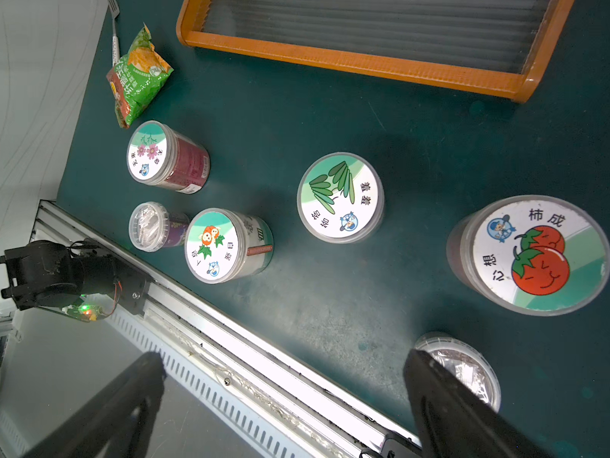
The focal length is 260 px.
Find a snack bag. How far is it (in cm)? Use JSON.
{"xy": [138, 77], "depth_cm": 45.8}
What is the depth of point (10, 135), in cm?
53.7
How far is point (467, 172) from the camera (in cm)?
28.5
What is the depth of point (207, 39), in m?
0.42
